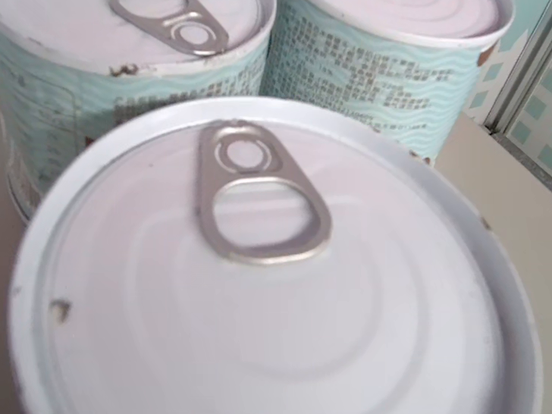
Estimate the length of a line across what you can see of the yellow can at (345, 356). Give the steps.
Physical size ~ 7.1 cm
Endpoints: (10, 356), (540, 356)
Size in pixels = 540 - 10 = 530 px
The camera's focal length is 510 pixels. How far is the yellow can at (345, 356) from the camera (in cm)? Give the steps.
Distance from the camera = focal length * physical size / size in pixels = 510 * 7.1 / 530 = 6.8 cm
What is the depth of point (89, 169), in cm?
8.5
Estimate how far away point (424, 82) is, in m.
0.141
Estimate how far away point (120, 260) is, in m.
0.076
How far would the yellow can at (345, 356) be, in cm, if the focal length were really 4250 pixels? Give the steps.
Distance from the camera = focal length * physical size / size in pixels = 4250 * 7.1 / 530 = 56.9 cm
